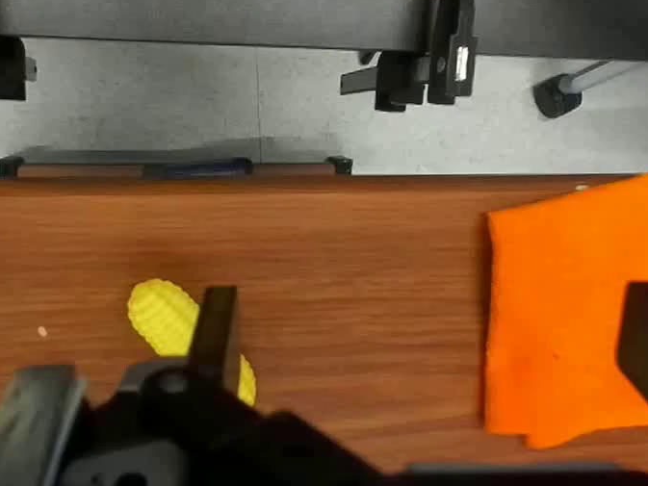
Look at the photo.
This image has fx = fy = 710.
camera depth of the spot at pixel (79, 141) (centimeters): 106.0
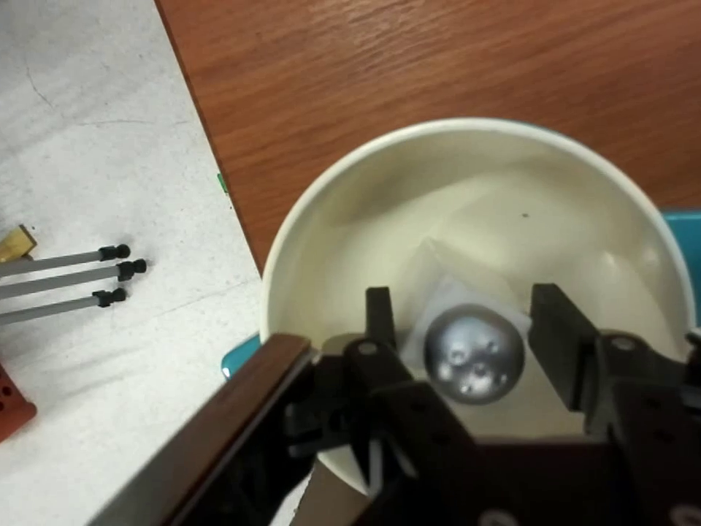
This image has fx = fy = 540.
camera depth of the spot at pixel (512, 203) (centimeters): 19.4
